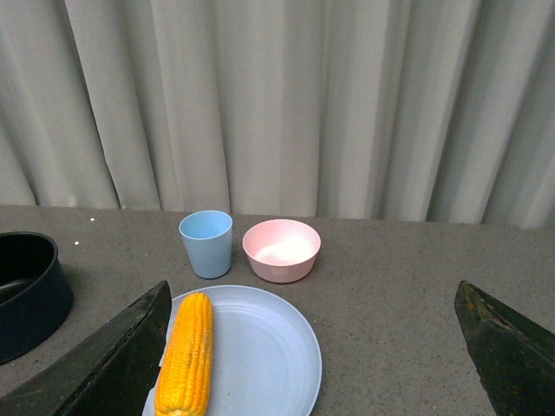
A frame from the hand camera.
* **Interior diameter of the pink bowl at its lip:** 112 mm
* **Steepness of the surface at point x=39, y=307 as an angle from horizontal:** 85°
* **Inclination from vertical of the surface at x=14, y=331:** 8°
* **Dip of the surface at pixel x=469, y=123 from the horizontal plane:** 90°
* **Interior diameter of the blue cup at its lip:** 72 mm
